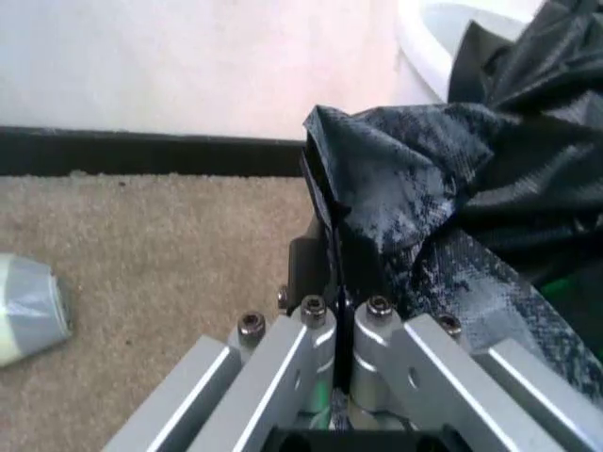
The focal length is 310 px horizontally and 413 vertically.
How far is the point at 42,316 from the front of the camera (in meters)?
0.265

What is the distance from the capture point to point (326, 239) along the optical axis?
0.125 metres

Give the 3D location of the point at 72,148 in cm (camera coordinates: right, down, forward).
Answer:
(-29.5, -7.9, 39.2)

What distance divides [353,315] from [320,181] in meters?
0.051

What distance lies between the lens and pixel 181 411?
64mm

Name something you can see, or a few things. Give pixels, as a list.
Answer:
- black film [405, 187]

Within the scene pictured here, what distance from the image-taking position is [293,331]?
0.265 feet

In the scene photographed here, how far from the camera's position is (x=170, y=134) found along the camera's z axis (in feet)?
1.399

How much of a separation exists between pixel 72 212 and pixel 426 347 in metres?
0.435

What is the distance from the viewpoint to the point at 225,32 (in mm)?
376

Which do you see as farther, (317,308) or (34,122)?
(34,122)

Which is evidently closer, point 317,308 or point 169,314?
point 317,308

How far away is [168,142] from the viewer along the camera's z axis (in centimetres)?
42.7

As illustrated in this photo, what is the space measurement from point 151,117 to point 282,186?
200mm

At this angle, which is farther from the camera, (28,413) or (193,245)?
(193,245)

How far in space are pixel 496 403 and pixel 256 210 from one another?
0.405 meters

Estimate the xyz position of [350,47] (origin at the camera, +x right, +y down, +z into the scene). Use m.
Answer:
(0.072, -0.193, 0.431)

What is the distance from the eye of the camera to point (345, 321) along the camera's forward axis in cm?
9.9
